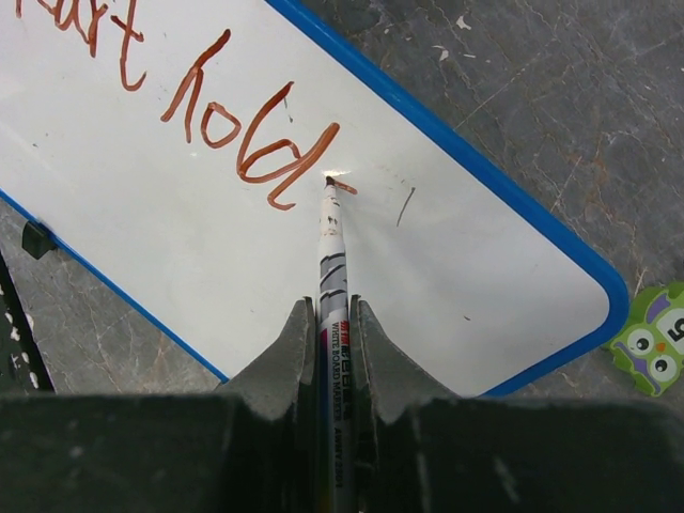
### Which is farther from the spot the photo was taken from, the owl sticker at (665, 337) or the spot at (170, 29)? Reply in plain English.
the owl sticker at (665, 337)

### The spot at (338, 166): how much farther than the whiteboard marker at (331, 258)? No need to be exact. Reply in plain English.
Around 28 mm deeper.

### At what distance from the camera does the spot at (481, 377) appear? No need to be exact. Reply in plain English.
Roughly 191 mm.

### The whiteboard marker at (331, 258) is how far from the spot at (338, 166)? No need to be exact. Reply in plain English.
Roughly 44 mm in a straight line.

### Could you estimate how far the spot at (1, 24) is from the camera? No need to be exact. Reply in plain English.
Approximately 210 mm.

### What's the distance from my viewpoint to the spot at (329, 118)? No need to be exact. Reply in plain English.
It's 164 mm away.

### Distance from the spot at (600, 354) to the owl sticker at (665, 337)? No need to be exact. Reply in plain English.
They're about 40 mm apart.

